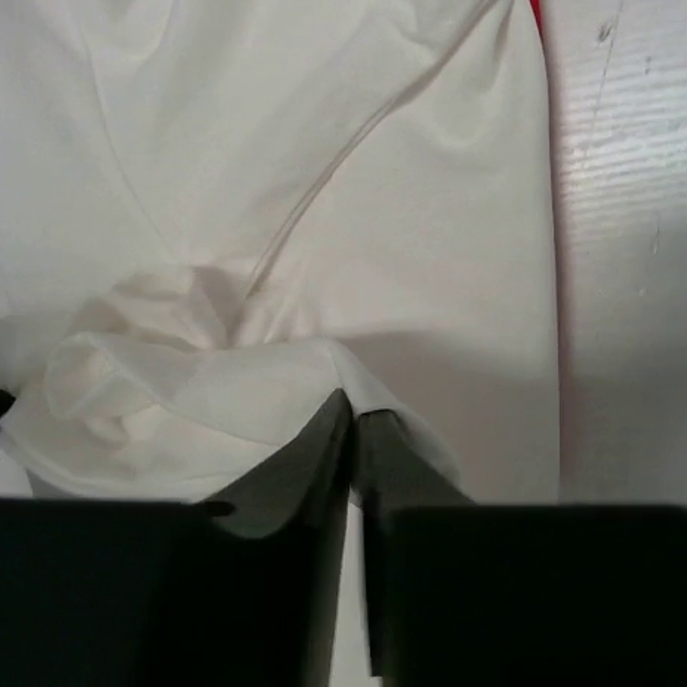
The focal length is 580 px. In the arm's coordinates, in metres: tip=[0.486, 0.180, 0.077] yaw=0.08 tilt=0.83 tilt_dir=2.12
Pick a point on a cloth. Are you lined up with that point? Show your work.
Cloth: pixel (279, 182)
Spot straight below the gripper: (432, 367)
Gap right in the picture ≈ -0.053 m
Gap up in the picture ≈ 0.061 m
Picture right, in the arm's axes = (cos(yaw), sin(yaw)) = (cos(0.08), sin(0.08)) = (0.997, 0.080)
Picture up, in the arm's axes = (-sin(yaw), cos(yaw)) = (-0.080, 0.997)
Move = gap right * picture right + gap up * picture up = -0.053 * (0.997, 0.080) + 0.061 * (-0.080, 0.997) = (-0.058, 0.057) m
New position = tip + move = (0.486, 0.180) + (-0.058, 0.057) = (0.428, 0.237) m
Length of the move = sqrt((-0.058)^2 + 0.057^2) = 0.081 m
Lined up (within 0.02 m)? 0.081 >= 0.02, so no
